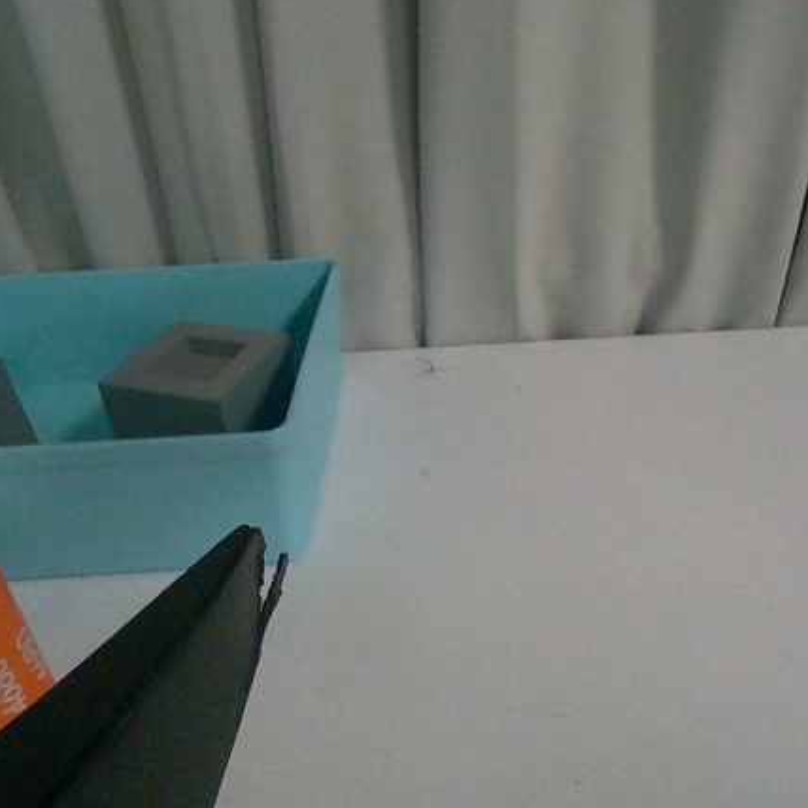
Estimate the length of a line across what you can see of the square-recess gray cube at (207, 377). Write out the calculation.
True span ≈ 11.2 cm
Edges: (98, 384), (278, 373)
Span in pixels = √((278 − 98)² + (384 − 373)²) = 180 px
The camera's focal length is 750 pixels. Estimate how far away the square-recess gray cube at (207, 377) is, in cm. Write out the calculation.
Depth = focal length × true span ÷ span in pixels = 750 × 11.2 ÷ 180 = 46.7 cm
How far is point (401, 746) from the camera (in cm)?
36.1
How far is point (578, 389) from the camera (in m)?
0.628
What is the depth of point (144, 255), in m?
0.615
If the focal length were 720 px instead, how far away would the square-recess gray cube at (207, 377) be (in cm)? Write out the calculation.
Depth = focal length × true span ÷ span in pixels = 720 × 11.2 ÷ 180 = 44.8 cm
